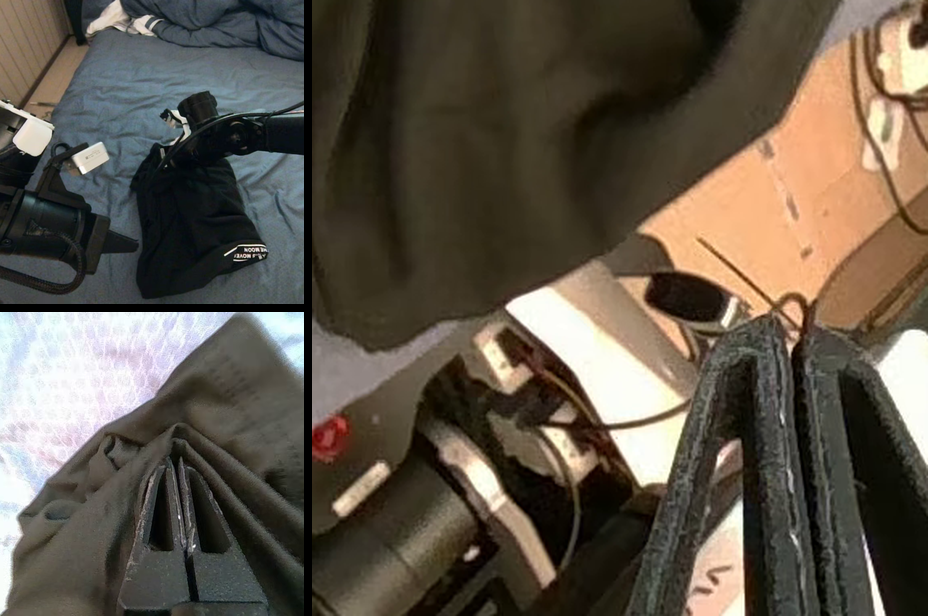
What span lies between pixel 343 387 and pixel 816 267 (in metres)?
0.99

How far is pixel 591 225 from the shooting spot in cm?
26.9

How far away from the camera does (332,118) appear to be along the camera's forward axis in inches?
8.98

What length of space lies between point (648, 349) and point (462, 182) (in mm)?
517

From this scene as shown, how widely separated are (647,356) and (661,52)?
0.52 meters

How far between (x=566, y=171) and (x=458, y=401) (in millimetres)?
514

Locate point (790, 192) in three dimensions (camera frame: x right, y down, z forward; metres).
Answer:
(0.194, -0.129, 1.179)

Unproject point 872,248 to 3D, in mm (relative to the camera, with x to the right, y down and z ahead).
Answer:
(308, -71, 1258)

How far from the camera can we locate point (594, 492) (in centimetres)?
81.6

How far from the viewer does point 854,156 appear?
123.3 cm

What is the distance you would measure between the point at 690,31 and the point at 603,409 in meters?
0.53

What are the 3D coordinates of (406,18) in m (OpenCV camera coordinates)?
(-0.047, -0.063, 0.239)

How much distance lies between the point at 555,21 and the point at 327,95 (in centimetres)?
5.9

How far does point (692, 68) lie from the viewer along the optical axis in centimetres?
25.6

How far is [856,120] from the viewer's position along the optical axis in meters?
1.23

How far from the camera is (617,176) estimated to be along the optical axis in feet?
0.85

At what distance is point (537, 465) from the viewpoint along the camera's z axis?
0.80m

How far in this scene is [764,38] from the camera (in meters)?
0.25
